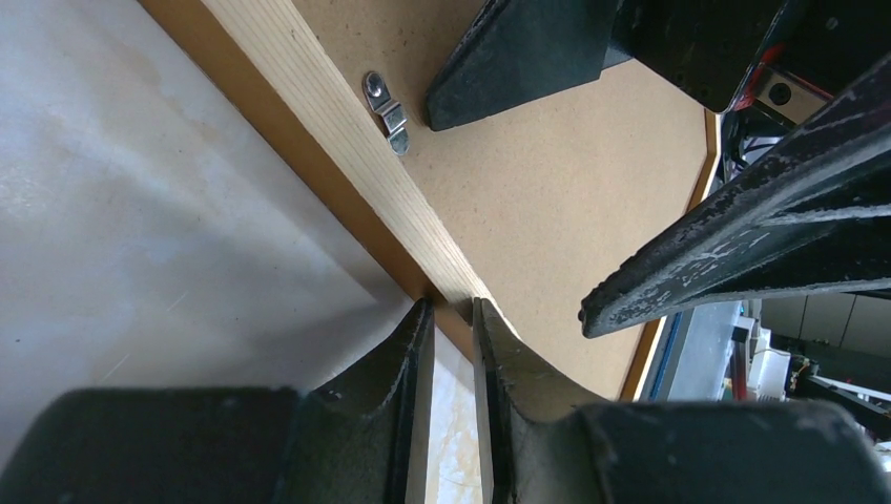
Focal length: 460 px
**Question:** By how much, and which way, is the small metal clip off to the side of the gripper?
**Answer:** left 1.8 cm

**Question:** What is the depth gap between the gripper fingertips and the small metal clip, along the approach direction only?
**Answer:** 2.8 cm

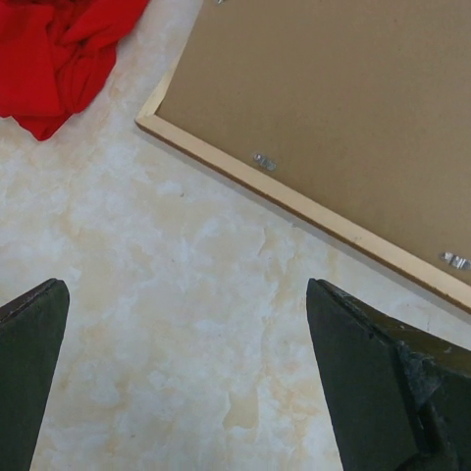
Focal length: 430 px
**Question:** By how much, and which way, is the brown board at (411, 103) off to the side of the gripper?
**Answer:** right 17.5 cm

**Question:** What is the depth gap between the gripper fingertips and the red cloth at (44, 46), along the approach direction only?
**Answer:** 31.4 cm

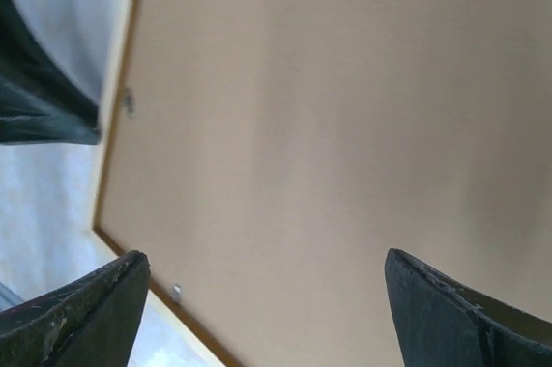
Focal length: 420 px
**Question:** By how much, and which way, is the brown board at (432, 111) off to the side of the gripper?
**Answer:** right 7.8 cm

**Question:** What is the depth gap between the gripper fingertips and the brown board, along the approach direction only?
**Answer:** 7.9 cm

